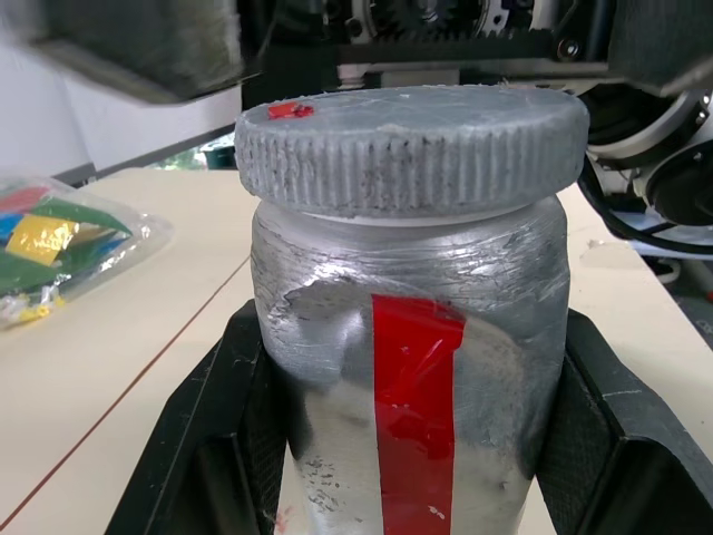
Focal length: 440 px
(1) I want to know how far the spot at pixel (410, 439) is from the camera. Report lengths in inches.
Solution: 2.5 in
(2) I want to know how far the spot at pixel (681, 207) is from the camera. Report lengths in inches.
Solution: 9.1 in
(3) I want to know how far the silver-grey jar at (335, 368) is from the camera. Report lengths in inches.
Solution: 2.4 in
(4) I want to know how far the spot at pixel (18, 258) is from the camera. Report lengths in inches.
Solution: 12.9 in
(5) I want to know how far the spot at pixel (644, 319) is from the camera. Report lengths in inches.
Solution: 12.4 in
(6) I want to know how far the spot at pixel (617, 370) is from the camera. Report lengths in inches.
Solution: 2.6 in
